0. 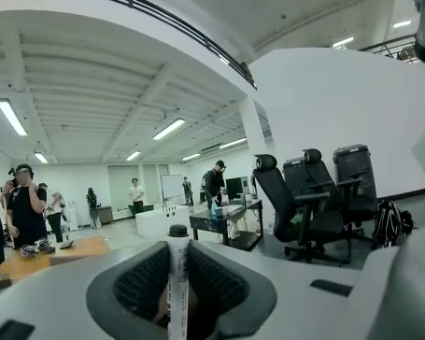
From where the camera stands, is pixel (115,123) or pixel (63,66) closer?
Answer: Pixel (63,66).
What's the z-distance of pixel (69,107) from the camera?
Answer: Roughly 1.45 meters.
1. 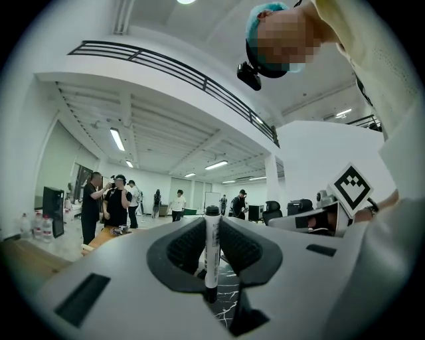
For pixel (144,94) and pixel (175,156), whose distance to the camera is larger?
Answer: Pixel (175,156).
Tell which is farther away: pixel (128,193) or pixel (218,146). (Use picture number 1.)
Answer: Pixel (218,146).
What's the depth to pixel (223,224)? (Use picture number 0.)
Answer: Roughly 1.42 meters.
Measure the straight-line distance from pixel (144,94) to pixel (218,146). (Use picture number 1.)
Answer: Roughly 2.26 meters.
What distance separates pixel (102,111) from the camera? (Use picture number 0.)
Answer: Roughly 1.97 meters.
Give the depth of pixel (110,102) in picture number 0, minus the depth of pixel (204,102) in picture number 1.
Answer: 0.42 meters.
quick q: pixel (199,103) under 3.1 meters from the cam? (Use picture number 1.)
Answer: Yes.
